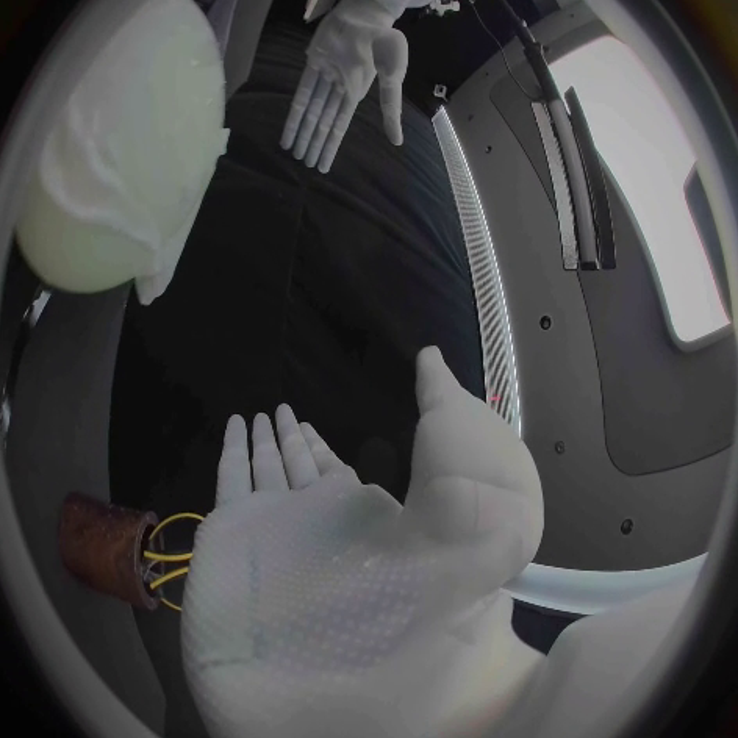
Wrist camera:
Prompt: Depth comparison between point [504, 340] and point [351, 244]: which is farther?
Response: point [504, 340]

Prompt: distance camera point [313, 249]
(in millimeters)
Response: approximately 741 millimeters

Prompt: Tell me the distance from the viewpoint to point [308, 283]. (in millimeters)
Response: approximately 709 millimeters

